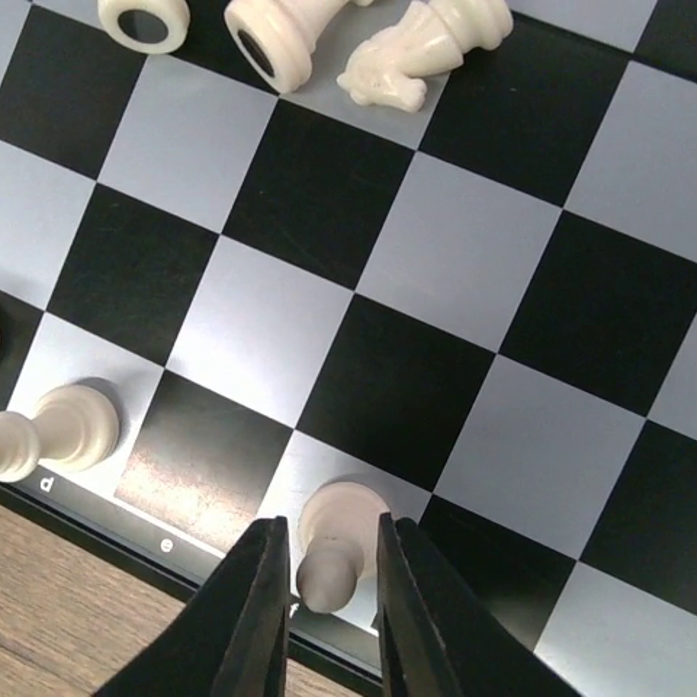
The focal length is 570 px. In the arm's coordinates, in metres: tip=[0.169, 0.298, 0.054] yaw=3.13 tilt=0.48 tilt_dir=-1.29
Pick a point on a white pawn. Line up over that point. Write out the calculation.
White pawn: at (340, 519)
Spot straight below the gripper: (331, 552)
Offset right in the picture ≈ 0.000 m
Offset up in the picture ≈ 0.003 m
Picture right, in the arm's axes = (cos(yaw), sin(yaw)) = (cos(3.13), sin(3.13)) = (-1.000, 0.012)
Picture up, in the arm's axes = (-sin(yaw), cos(yaw)) = (-0.012, -1.000)
Move = offset right · picture right + offset up · picture up = 0.000 · (-1.000, 0.012) + 0.003 · (-0.012, -1.000) = (0.000, -0.003) m
Goal = tip + move = (0.169, 0.298) + (0.000, -0.003) = (0.169, 0.295) m
Length of the move = √(0.000² + (-0.003)²) = 0.003 m
Lined up already (within 0.02 m)? 0.003 < 0.02, so yes
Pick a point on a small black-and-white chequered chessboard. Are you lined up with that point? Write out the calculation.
Small black-and-white chequered chessboard: at (497, 305)
Spot straight below the gripper: (331, 552)
Offset right in the picture ≈ 0.030 m
Offset up in the picture ≈ 0.044 m
Picture right, in the arm's axes = (cos(yaw), sin(yaw)) = (cos(3.13), sin(3.13)) = (-1.000, 0.012)
Picture up, in the arm's axes = (-sin(yaw), cos(yaw)) = (-0.012, -1.000)
Move = offset right · picture right + offset up · picture up = 0.030 · (-1.000, 0.012) + 0.044 · (-0.012, -1.000) = (-0.031, -0.044) m
Goal = tip + move = (0.169, 0.298) + (-0.031, -0.044) = (0.138, 0.254) m
Length of the move = √((-0.031)² + (-0.044)²) = 0.054 m
Lined up (within 0.02 m)? 0.054 ≥ 0.02, so no
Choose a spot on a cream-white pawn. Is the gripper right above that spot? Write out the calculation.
Cream-white pawn: at (71, 431)
Spot straight below the gripper: (331, 552)
Offset right in the picture ≈ -0.055 m
Offset up in the picture ≈ 0.018 m
Picture right, in the arm's axes = (cos(yaw), sin(yaw)) = (cos(3.13), sin(3.13)) = (-1.000, 0.012)
Picture up, in the arm's axes = (-sin(yaw), cos(yaw)) = (-0.012, -1.000)
Move = offset right · picture right + offset up · picture up = -0.055 · (-1.000, 0.012) + 0.018 · (-0.012, -1.000) = (0.055, -0.019) m
Goal = tip + move = (0.169, 0.298) + (0.055, -0.019) = (0.224, 0.279) m
Length of the move = √(0.055² + (-0.019)²) = 0.058 m
Lined up (within 0.02 m)? 0.058 ≥ 0.02, so no
